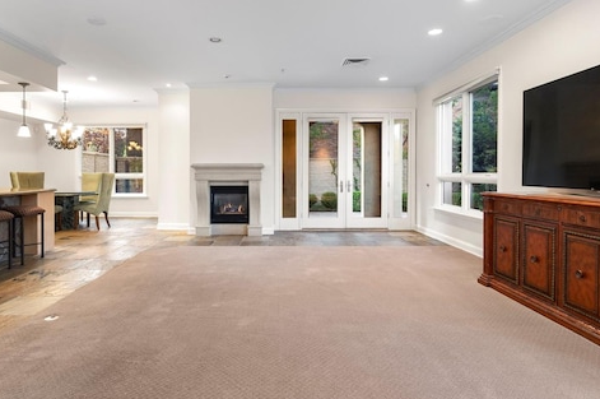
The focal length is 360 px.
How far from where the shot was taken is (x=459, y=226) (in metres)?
5.63

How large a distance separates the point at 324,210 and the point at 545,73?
14.7ft

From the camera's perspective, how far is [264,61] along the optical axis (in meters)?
5.27

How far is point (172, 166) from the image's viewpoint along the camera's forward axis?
717 cm

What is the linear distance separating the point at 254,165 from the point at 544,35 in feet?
14.7

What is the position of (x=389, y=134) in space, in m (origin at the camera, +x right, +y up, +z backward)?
(1.77, 1.32, -7.22)

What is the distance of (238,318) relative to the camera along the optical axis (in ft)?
9.20

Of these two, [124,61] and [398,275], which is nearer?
[398,275]

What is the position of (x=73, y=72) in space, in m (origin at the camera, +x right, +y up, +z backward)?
(-3.82, 2.14, -5.65)

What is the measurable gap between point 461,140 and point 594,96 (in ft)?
9.16

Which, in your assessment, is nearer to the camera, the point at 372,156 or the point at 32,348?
the point at 32,348

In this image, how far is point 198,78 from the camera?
20.0 feet

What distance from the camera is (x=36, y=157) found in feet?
28.7

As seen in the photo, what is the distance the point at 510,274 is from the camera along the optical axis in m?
3.41

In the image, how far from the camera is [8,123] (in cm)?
782

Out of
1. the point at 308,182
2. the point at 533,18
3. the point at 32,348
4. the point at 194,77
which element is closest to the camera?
the point at 32,348

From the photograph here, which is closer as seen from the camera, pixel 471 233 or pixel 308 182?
pixel 471 233

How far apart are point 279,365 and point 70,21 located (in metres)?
4.09

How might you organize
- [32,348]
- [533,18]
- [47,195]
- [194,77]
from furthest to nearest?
[194,77], [47,195], [533,18], [32,348]

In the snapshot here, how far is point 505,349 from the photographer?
239 centimetres

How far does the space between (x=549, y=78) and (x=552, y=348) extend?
102 inches

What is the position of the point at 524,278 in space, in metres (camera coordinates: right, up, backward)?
(1.91, -0.67, -3.22)

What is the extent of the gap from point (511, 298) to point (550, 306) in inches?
17.3
